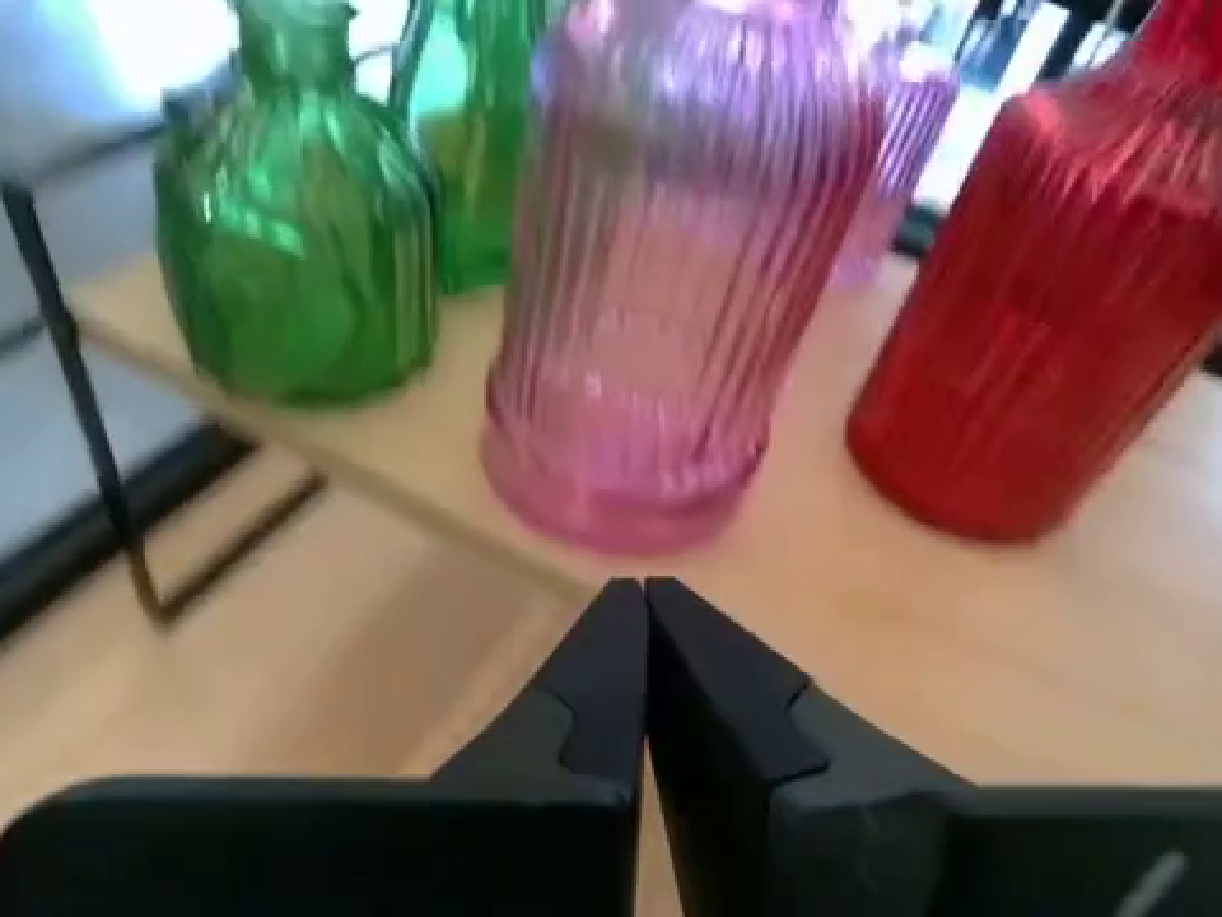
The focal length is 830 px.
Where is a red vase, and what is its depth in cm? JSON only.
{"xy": [1144, 194], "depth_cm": 14.1}
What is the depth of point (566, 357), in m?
0.161
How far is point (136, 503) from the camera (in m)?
0.329
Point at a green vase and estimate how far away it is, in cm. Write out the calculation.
Location: (294, 187)
Endpoints: (159, 206), (429, 197)
Span in pixels = sqrt((429 - 159)^2 + (206 - 197)^2) = 270 px
Real span ≈ 5.6 cm
Distance from the camera = focal length * real span / span in pixels = 830 * 5.6 / 270 = 17.2 cm
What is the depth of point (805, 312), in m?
0.157
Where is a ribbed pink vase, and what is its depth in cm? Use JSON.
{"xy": [709, 100], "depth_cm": 12.8}
